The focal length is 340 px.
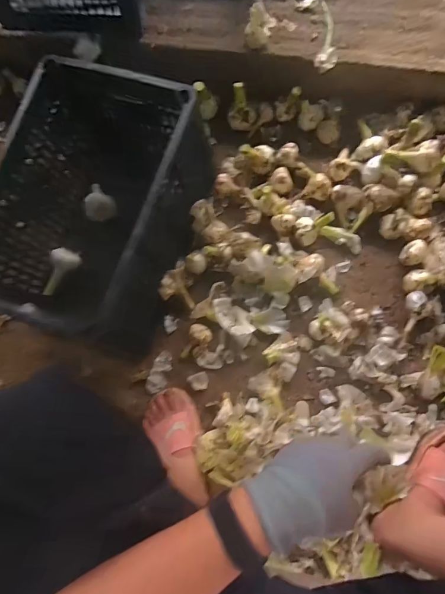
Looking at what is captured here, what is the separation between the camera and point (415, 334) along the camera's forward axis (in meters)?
0.66

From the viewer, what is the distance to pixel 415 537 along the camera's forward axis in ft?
1.62

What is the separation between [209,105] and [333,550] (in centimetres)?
91.5

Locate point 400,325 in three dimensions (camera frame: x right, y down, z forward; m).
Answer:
(0.359, 0.061, 0.676)

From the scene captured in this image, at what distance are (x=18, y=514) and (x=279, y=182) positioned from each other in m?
0.72

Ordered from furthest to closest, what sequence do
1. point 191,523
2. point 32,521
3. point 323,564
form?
point 323,564, point 32,521, point 191,523

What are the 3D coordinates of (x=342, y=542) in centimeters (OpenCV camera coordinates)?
(20.0, 40.9, 52.3)

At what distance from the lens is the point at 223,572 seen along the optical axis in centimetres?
26.2

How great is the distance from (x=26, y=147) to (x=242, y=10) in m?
0.52

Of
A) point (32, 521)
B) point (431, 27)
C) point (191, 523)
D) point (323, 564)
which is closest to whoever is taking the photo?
point (191, 523)

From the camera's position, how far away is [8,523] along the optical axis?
368 millimetres

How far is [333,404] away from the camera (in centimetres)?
64.7

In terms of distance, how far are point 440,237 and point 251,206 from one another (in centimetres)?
38.7

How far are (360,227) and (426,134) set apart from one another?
0.23 meters

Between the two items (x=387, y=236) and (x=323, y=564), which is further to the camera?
(x=387, y=236)

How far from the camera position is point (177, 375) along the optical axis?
2.331 feet

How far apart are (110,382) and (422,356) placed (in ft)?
2.08

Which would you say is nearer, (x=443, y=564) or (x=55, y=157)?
(x=443, y=564)

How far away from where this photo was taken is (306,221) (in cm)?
71.1

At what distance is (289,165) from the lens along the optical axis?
0.76 meters

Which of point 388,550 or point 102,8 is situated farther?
point 102,8

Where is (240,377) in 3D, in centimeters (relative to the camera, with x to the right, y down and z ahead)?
(3.9, 17.2, 70.0)

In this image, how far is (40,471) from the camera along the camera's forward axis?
1.318 ft
